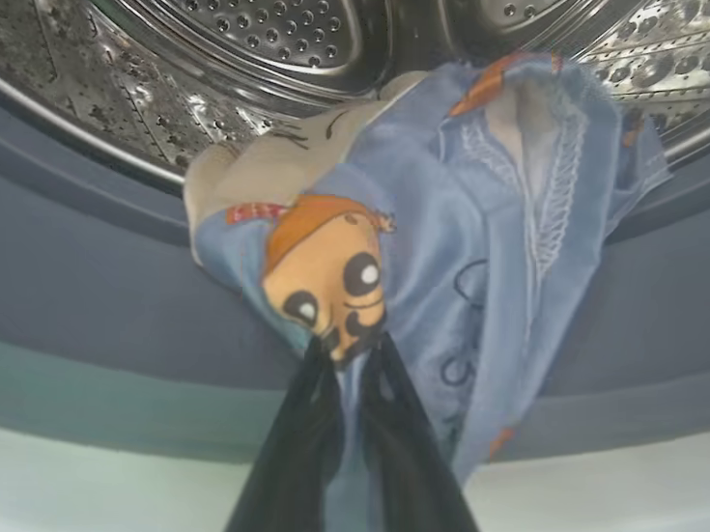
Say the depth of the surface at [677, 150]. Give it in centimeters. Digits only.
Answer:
14.9
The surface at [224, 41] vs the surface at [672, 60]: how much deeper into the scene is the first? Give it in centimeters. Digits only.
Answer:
9.1
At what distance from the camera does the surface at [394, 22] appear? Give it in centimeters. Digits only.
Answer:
38.9
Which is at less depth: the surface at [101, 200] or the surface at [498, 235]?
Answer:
surface at [498, 235]
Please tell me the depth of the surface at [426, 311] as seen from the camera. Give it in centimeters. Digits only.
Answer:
10.4
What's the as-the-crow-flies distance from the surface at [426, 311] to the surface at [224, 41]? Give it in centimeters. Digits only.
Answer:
37.1
